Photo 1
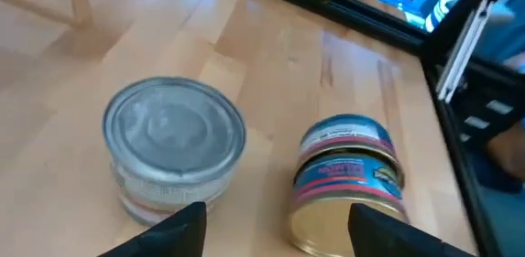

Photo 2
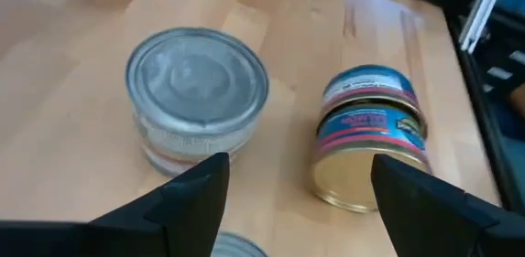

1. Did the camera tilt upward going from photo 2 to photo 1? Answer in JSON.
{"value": "yes"}
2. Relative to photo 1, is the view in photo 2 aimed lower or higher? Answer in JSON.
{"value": "lower"}
